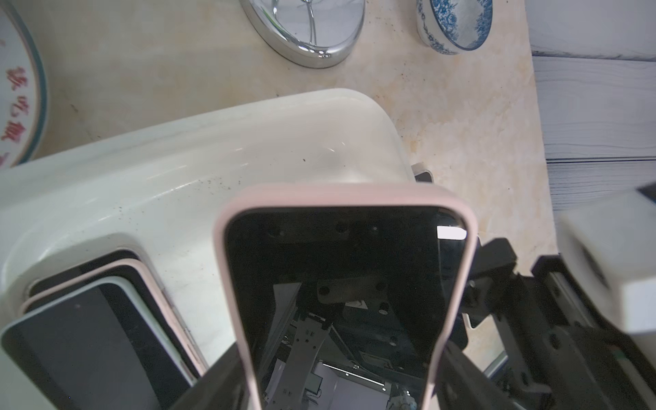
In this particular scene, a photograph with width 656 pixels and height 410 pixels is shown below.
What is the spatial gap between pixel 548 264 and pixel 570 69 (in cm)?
54.0

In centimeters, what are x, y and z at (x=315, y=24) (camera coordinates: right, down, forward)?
(-2.2, -19.5, 25.0)

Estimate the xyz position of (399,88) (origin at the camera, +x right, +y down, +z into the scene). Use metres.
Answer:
(0.089, -0.168, 0.321)

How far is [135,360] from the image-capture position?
0.610 feet

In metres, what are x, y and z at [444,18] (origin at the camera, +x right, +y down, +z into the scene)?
(0.139, -0.239, 0.295)

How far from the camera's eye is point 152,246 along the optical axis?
0.210 metres

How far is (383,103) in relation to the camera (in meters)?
0.311

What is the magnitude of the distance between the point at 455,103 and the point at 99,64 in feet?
1.415

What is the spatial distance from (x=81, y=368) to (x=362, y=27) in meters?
0.420

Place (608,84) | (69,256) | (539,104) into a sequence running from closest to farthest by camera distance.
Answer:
(69,256) → (608,84) → (539,104)

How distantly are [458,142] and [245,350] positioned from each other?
408 millimetres

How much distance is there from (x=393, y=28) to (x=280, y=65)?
0.173m

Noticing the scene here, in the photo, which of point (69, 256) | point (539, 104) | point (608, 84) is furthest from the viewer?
point (539, 104)

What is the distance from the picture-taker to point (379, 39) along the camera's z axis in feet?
0.997

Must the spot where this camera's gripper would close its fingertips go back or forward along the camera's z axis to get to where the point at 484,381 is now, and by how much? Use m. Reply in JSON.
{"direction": "back", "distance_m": 0.027}

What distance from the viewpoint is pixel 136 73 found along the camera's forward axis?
200mm

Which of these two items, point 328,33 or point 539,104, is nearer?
point 328,33

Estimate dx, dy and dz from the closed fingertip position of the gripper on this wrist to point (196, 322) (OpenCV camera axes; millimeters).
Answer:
(-138, 48, 133)

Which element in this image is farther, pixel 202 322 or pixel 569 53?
pixel 569 53

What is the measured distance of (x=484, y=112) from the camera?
40.2 centimetres

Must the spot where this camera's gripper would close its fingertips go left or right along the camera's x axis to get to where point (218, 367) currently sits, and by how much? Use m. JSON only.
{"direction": "left", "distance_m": 0.038}

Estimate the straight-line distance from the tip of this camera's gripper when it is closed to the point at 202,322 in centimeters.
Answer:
19.6

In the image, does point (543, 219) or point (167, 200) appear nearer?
point (167, 200)

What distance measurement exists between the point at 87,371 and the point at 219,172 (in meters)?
0.176

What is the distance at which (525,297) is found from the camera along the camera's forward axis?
141mm

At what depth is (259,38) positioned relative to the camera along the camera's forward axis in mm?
241

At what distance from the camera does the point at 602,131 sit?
0.448 metres
